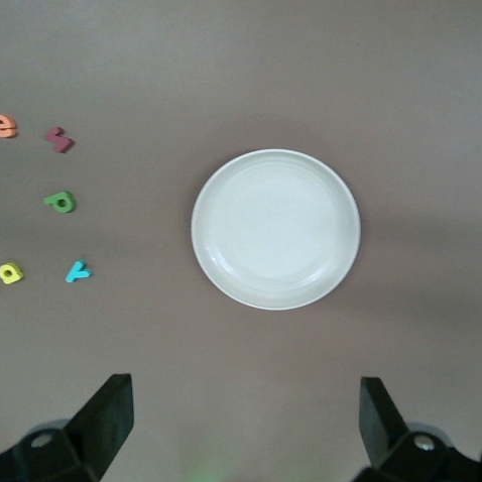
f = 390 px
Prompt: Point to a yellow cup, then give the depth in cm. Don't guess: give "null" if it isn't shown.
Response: null

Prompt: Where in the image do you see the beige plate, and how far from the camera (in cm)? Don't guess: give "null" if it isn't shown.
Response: (276, 229), 48.2 cm

